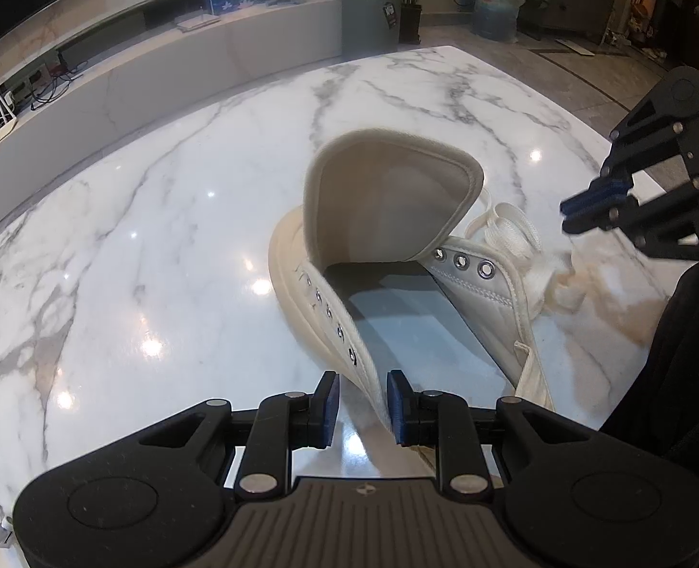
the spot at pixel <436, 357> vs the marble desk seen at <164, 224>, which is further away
the marble desk seen at <164, 224>

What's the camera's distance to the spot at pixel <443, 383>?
23.2 cm

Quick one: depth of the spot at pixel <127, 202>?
34.3 cm

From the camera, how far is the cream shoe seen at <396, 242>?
19.3 cm

